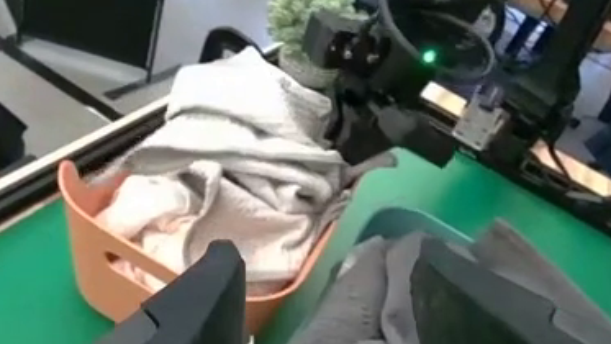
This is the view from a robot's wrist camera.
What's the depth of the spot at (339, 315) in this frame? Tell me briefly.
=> The spot at (339, 315) sits about 34.6 cm away.
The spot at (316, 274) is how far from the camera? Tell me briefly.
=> About 52.8 cm from the camera.
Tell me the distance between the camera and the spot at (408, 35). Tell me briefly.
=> Approximately 38.9 cm.
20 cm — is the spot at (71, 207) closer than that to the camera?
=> No.
